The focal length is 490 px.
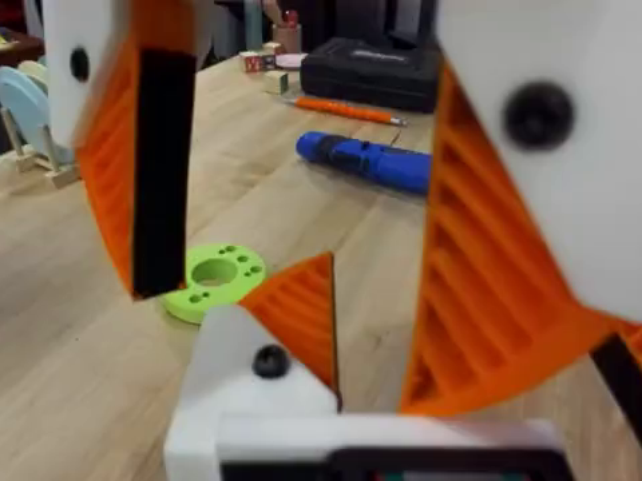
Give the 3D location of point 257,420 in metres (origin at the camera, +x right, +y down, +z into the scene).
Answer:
(-0.011, 0.032, 0.087)

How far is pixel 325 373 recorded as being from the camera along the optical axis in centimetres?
10.2

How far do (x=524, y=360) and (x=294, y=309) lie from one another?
0.178ft

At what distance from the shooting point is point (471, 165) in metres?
0.101

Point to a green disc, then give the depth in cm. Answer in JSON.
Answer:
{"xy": [214, 279], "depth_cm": 43.0}

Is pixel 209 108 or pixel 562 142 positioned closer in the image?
pixel 562 142

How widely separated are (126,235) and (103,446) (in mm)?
192

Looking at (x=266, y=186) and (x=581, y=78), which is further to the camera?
(x=266, y=186)

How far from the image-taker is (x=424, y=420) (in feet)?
0.392

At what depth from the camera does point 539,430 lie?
0.080 m

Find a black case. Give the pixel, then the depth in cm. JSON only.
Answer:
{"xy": [377, 70], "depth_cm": 76.7}

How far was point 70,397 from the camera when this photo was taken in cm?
33.0

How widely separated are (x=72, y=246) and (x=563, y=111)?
476mm

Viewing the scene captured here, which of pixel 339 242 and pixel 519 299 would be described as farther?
pixel 339 242

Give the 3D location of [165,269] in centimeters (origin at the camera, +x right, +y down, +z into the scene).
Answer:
(-5.7, 1.1, 18.1)

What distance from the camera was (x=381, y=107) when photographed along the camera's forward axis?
0.793 metres

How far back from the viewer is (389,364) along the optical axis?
0.359 meters

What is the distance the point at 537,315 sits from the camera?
0.100 m

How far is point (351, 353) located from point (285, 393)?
279 millimetres

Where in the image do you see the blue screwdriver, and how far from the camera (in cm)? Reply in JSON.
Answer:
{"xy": [364, 159], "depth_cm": 56.8}
